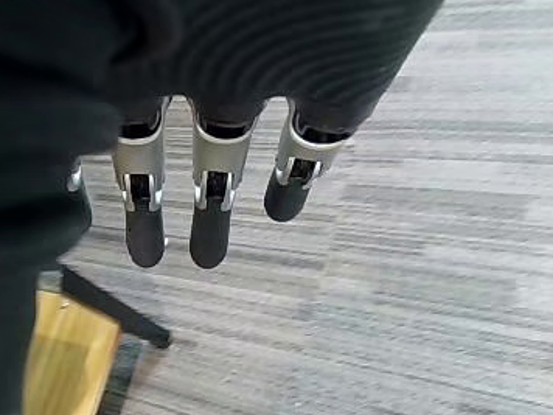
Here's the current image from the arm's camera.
Give the depth of the surface at column 291, row 251 relative to the camera. Give it in cm.
=> 65.6 centimetres.
Need to know if the surface at column 438, row 249 is further from the camera than the surface at column 528, row 401. True or false?
=> True.
What's the camera's distance to the surface at column 513, row 404 (cm)?
=> 53.1 centimetres.
In this picture, how far from the camera is the surface at column 45, row 266 (cm)?
=> 5.4 centimetres.
